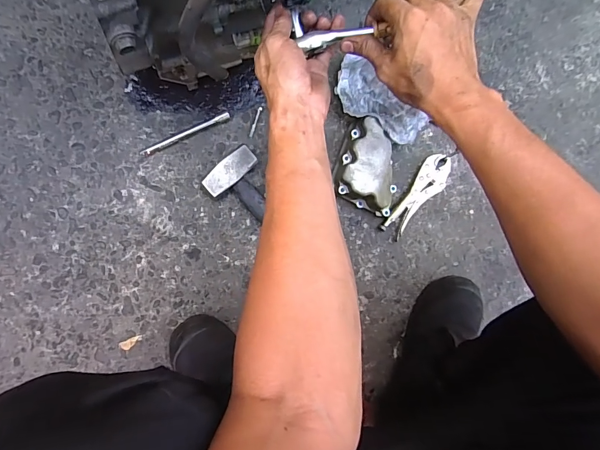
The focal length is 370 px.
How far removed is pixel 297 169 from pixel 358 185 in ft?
0.910

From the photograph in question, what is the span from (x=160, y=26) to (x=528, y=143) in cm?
37.3

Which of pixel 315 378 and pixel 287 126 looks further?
pixel 287 126

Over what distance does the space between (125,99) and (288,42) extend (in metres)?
0.328

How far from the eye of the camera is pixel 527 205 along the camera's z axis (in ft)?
1.048

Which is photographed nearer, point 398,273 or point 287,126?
point 287,126

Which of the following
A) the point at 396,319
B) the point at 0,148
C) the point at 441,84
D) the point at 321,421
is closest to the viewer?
the point at 321,421

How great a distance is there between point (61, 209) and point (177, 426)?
44.4 centimetres

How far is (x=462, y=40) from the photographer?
0.353 meters

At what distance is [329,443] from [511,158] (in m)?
0.264

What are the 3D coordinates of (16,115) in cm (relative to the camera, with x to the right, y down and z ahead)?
(-41.7, -16.1, 51.1)

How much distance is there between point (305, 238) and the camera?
29.9 centimetres

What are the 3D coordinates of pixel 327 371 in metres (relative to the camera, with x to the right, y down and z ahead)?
(0.018, 0.099, 0.254)

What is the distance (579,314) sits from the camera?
0.305m

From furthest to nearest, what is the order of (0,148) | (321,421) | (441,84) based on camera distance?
(0,148), (441,84), (321,421)

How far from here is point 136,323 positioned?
542 millimetres

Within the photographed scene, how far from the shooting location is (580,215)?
30.2 cm

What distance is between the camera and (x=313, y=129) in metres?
0.362

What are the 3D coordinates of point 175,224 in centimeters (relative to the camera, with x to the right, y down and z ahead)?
(-19.5, -0.1, 56.5)

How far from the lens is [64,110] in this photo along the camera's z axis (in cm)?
52.9

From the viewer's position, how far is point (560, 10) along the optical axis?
760mm

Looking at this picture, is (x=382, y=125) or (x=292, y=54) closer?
(x=292, y=54)

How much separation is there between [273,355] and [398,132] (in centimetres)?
48.2
